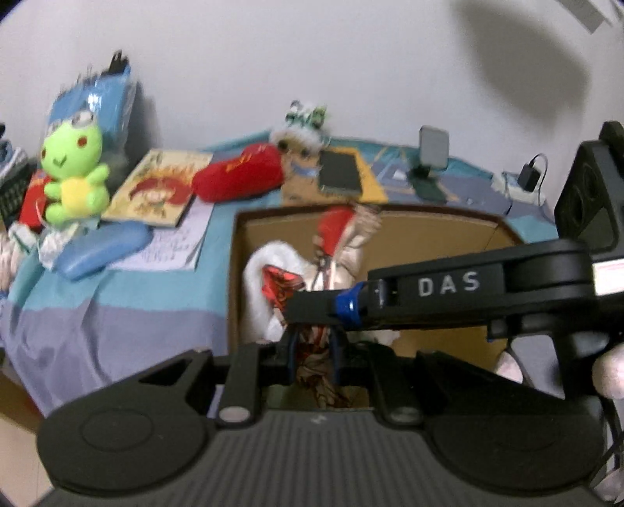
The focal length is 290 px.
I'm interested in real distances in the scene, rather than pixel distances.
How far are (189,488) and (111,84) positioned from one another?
1.998ft

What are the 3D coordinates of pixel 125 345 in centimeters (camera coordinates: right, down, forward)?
(-20.3, 9.1, 24.4)

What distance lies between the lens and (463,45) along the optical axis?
425 mm

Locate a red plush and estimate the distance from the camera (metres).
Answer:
(238,171), 0.406 metres

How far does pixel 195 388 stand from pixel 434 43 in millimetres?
648

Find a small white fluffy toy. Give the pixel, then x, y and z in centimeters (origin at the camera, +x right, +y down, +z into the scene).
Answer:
[300, 132], at (-3.5, -23.1, 49.7)

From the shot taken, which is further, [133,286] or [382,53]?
[382,53]

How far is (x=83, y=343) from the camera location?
8.83 inches

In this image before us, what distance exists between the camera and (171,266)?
1.076 ft

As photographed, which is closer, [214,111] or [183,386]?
[183,386]

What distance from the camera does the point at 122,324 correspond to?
0.26 meters

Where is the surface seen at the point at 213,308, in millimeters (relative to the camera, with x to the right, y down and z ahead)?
(-115, 54, 297)

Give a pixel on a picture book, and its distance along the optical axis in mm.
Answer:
(155,187), 405 mm

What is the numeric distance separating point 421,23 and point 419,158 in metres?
0.29

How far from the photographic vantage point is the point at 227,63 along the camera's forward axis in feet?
1.46

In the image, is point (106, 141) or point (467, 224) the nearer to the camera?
point (467, 224)

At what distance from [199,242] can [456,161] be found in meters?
0.60

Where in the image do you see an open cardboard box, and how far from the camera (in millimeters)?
(436, 233), 305 millimeters

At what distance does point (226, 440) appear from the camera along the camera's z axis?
4.7 centimetres

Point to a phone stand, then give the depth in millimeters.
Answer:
[429, 155], 506 millimeters

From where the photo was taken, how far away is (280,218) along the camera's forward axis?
0.25m

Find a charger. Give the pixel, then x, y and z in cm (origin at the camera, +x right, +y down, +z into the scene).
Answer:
(526, 179), at (51.4, -19.5, 56.7)

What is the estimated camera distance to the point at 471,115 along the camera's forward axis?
54.4cm
